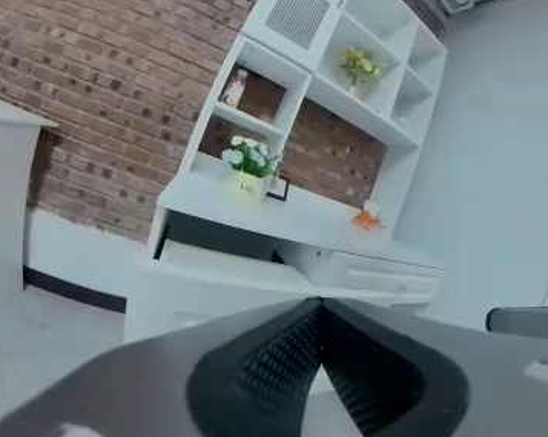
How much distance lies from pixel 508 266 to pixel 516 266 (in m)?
0.037

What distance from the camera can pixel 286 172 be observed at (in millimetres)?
1158

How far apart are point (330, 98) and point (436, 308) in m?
1.211

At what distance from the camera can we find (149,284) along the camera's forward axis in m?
0.235

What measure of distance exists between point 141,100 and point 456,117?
1740 millimetres

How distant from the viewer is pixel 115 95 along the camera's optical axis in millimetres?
820

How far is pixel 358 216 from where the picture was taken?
1.219 metres

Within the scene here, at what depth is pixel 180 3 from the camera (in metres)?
0.756

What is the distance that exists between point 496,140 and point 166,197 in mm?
1509

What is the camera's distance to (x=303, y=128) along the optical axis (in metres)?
1.109

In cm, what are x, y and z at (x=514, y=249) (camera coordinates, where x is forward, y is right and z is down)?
(73.0, 109.1, 18.8)

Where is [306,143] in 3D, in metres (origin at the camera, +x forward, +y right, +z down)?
(1.140, 0.159, -0.387)

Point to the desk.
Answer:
(289,209)

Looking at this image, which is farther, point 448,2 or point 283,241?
point 448,2

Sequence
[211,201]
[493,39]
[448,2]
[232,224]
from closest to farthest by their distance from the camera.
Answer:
1. [232,224]
2. [211,201]
3. [493,39]
4. [448,2]

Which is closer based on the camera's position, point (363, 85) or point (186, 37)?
point (186, 37)

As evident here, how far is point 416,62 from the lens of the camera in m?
1.065

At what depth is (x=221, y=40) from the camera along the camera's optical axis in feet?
2.854
